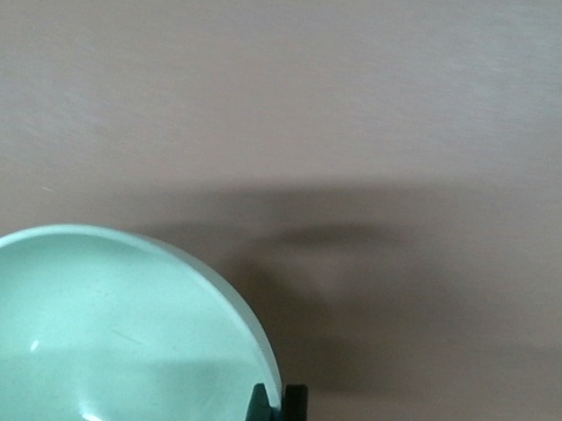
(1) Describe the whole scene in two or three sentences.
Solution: A pale mint-green, glossy bowl-like dish sits in the lower left on a plain brownish surface. A soft dark shadow spreads to its right, and two dark gripper tips show at the bottom edge by the rim. The rest of the surface is empty.
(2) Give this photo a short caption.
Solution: Gripper at the rim of a dish
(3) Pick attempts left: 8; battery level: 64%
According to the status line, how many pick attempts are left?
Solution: 8 attempts
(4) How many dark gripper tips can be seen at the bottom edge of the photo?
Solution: Two
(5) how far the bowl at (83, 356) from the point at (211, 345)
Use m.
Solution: 0.054 meters
